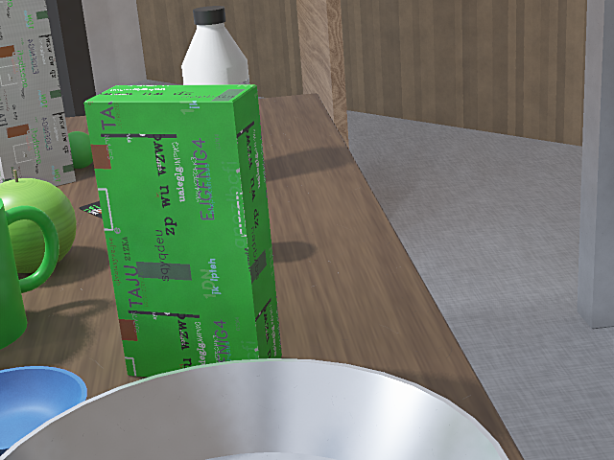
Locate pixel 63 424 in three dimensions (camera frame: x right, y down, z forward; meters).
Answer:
(-0.120, 0.096, 0.473)

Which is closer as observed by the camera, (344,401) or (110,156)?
(344,401)

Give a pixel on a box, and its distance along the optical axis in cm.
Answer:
(185, 223), 54.6 cm

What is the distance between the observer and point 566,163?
2840 millimetres

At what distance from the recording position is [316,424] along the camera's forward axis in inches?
19.70

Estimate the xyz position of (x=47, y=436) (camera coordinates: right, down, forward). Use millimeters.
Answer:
(-126, 100, 465)

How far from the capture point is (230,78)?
2.935 ft

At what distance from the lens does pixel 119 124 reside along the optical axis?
0.53 m

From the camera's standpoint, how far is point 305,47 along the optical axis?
8.557 feet

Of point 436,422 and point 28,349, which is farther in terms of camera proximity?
point 28,349

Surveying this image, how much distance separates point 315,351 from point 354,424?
123 mm

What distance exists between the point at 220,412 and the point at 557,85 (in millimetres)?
2659

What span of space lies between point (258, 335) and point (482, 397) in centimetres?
13.4

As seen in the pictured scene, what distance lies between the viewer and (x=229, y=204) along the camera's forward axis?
533mm

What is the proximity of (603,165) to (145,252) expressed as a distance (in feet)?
4.45

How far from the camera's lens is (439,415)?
461mm

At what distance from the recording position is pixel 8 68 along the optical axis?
0.92 meters
